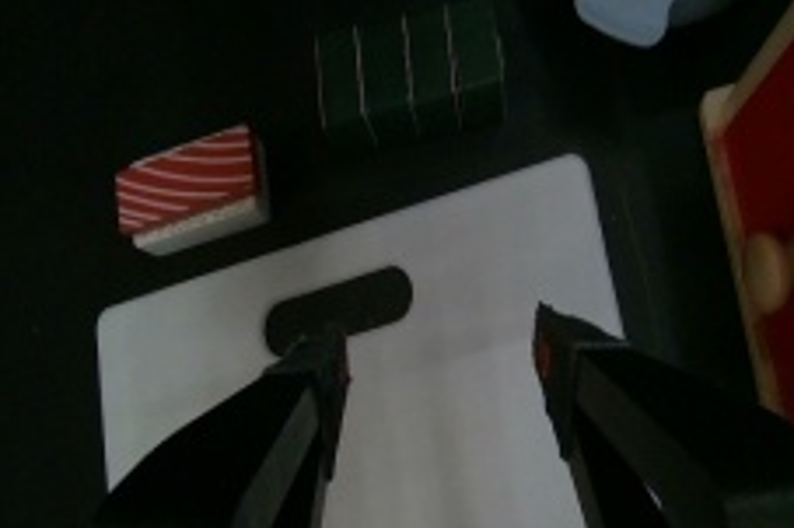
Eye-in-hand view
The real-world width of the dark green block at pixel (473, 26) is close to 2.0 centimetres.
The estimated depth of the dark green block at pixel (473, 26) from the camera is 24.5 centimetres.
